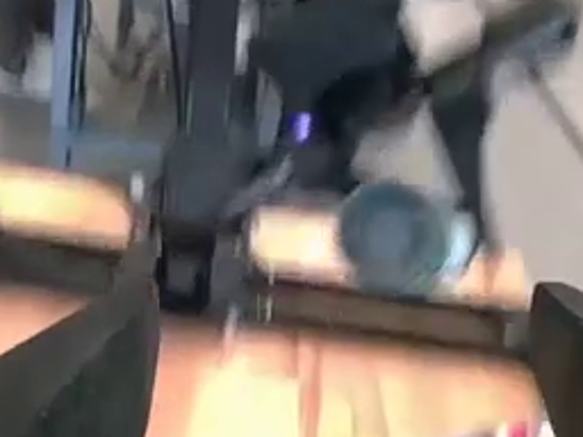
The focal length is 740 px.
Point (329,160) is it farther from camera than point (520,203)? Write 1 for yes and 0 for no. 0
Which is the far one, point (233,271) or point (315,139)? point (233,271)
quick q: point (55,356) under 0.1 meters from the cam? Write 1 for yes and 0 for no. 1
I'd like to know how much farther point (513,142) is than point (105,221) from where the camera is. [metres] 2.289 meters
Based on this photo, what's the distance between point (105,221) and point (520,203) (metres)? 2.169 meters
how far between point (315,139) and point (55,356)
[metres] 0.258 meters
